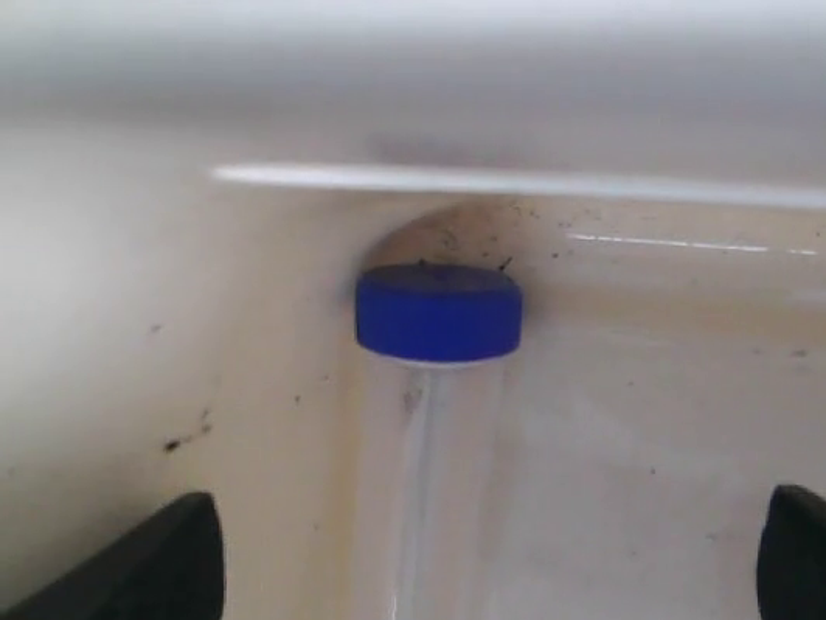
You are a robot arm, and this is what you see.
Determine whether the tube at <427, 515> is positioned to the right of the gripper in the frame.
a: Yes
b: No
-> b: No
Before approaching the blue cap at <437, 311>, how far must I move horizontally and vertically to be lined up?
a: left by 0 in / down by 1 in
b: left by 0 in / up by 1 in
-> b: left by 0 in / up by 1 in
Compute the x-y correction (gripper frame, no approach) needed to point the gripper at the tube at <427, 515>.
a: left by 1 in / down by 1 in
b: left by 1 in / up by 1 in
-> a: left by 1 in / down by 1 in
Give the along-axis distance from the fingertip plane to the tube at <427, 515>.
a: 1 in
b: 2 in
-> b: 2 in
